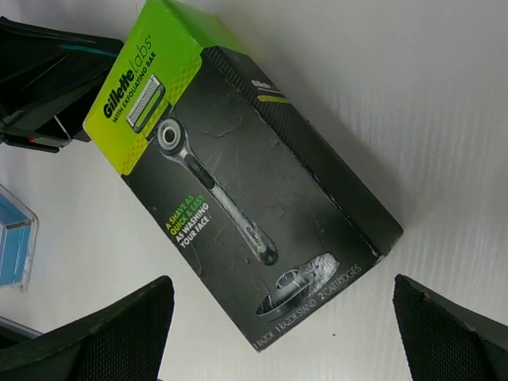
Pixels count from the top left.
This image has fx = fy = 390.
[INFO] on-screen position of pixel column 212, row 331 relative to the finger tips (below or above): below
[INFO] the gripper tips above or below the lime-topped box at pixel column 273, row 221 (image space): below
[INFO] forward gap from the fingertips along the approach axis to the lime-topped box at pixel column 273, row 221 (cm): 5.0
